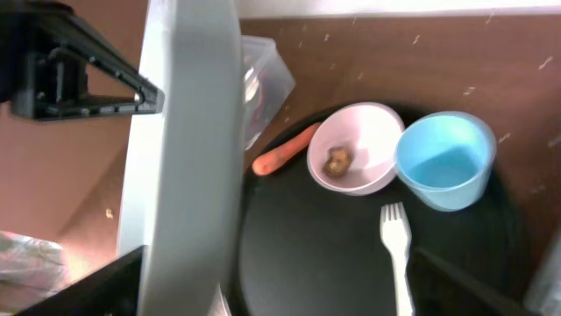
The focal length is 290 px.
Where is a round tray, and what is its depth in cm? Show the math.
Pixel: (314, 266)
Opposite edges: (240, 233), (523, 233)
Apparent size = 523 - 240 = 283 px
Physical size ≈ 33.8 cm
Depth = focal length × physical size / apparent size = 290 × 33.8 / 283 = 34.6 cm
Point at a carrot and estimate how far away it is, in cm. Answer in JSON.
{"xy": [269, 161], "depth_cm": 44.2}
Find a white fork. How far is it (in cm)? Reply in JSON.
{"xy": [394, 224], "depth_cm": 31.4}
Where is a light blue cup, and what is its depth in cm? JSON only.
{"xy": [447, 145], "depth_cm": 28.3}
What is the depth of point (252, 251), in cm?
41.1
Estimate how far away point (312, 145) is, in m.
0.386
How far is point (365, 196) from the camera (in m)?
0.360
